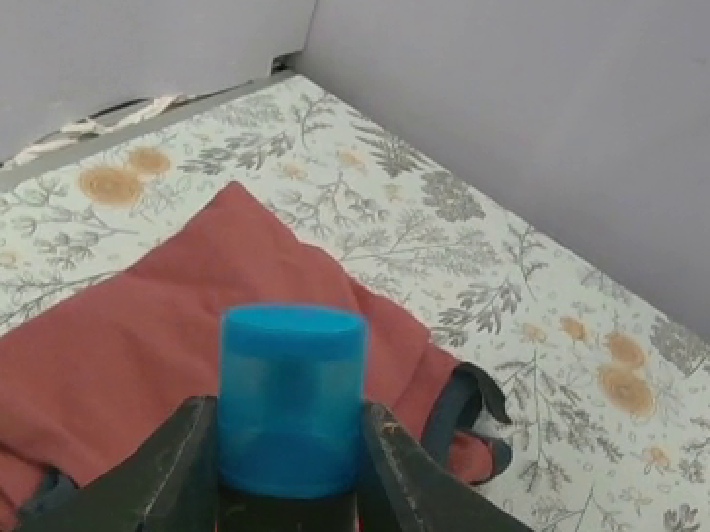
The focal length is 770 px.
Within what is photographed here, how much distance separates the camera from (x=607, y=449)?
45.5 cm

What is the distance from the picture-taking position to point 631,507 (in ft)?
1.400

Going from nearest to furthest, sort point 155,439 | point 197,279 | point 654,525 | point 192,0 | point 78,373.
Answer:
point 155,439, point 78,373, point 197,279, point 654,525, point 192,0

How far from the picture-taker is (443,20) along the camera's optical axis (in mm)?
642

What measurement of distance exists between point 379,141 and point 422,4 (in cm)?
11.7

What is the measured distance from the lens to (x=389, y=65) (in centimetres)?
68.2

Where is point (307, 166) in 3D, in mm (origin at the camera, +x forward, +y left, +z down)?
(573, 36, -73)

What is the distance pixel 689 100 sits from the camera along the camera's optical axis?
569 millimetres

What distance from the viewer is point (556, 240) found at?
2.148ft

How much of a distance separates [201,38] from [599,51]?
0.299m

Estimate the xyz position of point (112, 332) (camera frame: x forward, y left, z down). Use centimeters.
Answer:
(34.4, 11.2, 3.0)

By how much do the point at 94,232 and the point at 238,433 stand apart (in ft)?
1.132

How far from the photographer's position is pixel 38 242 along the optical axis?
16.54 inches

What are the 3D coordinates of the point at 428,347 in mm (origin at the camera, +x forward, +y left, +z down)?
(431, -40, 46)

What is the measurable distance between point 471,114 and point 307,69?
0.167 metres

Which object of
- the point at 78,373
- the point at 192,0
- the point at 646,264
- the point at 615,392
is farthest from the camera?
the point at 646,264

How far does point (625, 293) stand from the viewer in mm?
592

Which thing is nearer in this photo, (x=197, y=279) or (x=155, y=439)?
(x=155, y=439)

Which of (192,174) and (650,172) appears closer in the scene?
(192,174)

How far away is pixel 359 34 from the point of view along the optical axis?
0.685 m

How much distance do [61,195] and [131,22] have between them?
146 mm

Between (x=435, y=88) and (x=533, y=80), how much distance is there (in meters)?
0.084

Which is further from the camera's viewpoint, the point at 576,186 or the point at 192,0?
the point at 576,186
